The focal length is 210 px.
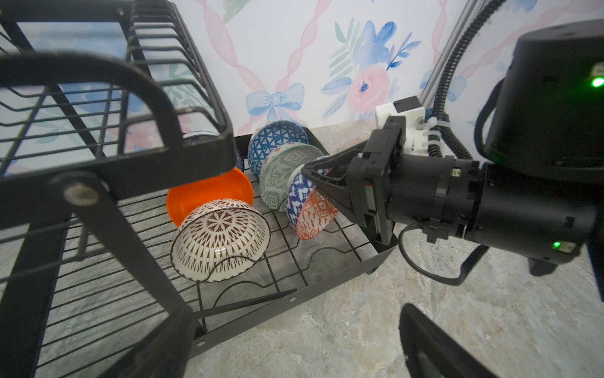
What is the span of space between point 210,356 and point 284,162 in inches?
9.72

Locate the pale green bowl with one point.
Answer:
(284, 173)

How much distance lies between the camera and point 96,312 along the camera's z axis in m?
0.26

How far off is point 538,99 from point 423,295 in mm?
289

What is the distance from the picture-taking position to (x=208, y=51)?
1.263ft

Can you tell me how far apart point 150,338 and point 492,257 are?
1.616ft

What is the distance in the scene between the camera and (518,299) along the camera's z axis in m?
0.32

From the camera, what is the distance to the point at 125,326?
9.77 inches

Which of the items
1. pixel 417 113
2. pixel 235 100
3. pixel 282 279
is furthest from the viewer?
pixel 235 100

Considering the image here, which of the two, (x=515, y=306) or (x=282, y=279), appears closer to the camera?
(x=282, y=279)

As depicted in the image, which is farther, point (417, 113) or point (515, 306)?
point (515, 306)

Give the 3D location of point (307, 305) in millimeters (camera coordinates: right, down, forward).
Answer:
(13, 140, 287)

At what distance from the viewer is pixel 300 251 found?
33.6cm

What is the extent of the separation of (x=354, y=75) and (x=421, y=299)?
49.0cm

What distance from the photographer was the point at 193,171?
0.283ft

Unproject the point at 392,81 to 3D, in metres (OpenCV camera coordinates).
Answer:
(0.272, -0.301, 0.604)

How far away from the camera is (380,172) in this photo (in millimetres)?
146

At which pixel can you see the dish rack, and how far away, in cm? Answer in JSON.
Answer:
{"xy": [294, 299], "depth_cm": 24.0}

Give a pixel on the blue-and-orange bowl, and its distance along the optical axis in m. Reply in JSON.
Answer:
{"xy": [310, 209], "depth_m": 0.263}

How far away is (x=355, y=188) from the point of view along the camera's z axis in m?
0.17
